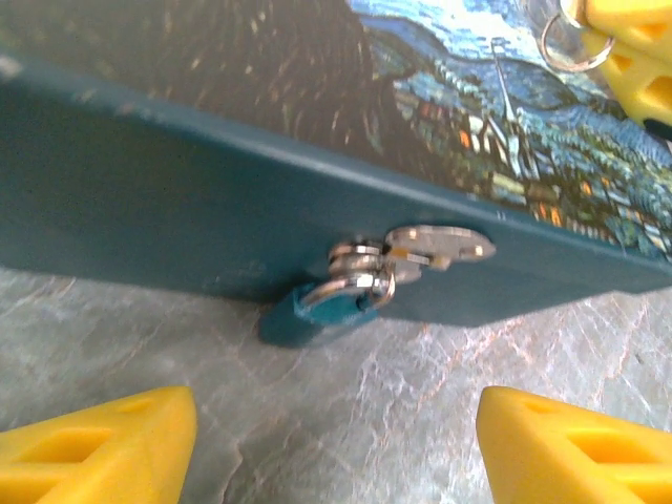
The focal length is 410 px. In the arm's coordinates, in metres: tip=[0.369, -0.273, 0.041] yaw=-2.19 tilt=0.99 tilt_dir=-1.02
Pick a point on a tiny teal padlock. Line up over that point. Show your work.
Tiny teal padlock: pixel (318, 314)
Spot straight below the gripper: (287, 412)
Error right in the picture ≈ -0.005 m (measured parallel to the ground, though from here the point appears right of the landing spot)
Error up in the picture ≈ 0.021 m
Picture right, in the arm's axes = (cos(yaw), sin(yaw)) = (cos(-2.19), sin(-2.19)) = (-0.580, -0.814)
Picture up, in the arm's axes = (-sin(yaw), cos(yaw)) = (0.814, -0.580)
Move = error right × picture right + error up × picture up = -0.005 × (-0.580, -0.814) + 0.021 × (0.814, -0.580) = (0.020, -0.008) m
New position = tip + move = (0.369, -0.273) + (0.020, -0.008) = (0.389, -0.281) m
Distance to move = √(0.020² + (-0.008)²) = 0.022 m
Lined up already (within 0.02 m)? 0.022 ≥ 0.02, so no
